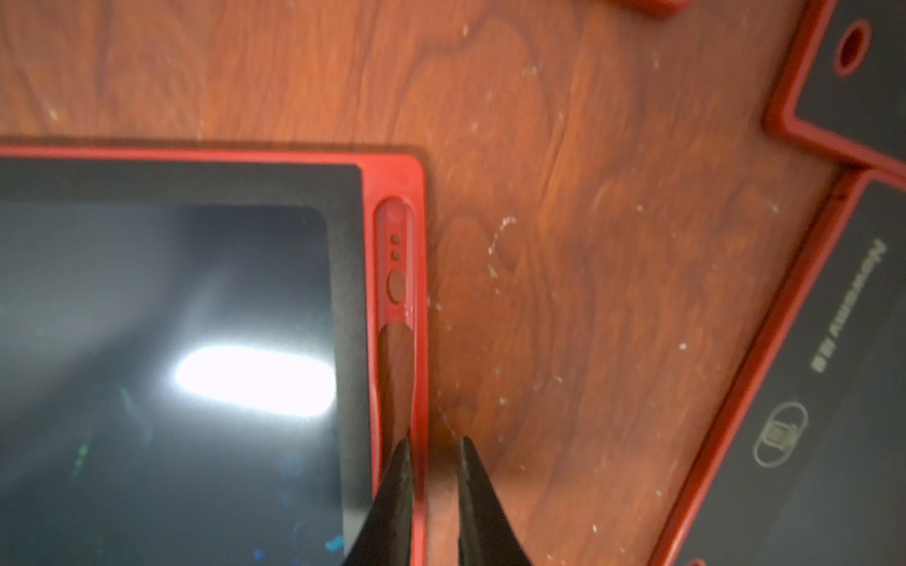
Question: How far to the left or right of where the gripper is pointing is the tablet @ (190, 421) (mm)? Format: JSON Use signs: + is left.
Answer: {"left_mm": 69}

